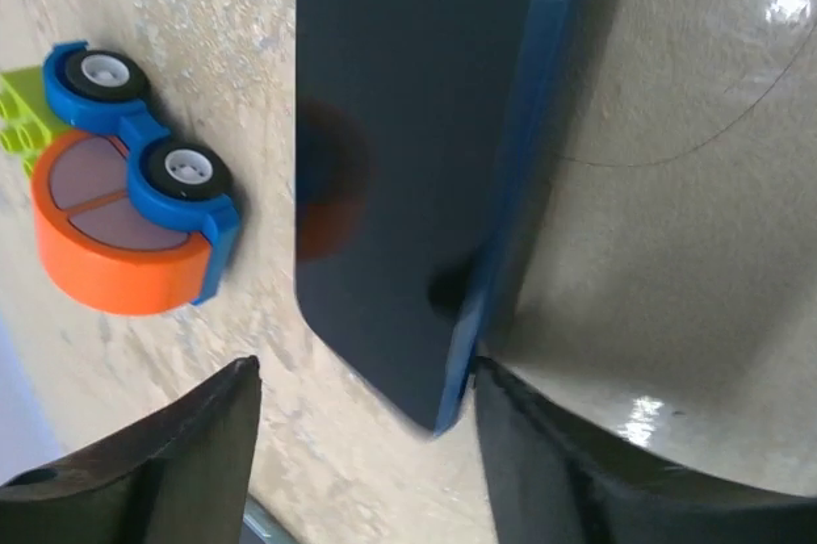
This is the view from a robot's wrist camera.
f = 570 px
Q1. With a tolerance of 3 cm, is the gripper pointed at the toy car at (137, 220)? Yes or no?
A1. No.

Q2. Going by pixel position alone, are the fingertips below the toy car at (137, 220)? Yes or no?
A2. Yes.

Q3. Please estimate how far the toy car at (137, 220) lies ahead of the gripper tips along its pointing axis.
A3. 5.8 cm.

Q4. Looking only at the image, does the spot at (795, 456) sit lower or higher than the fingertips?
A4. Lower.

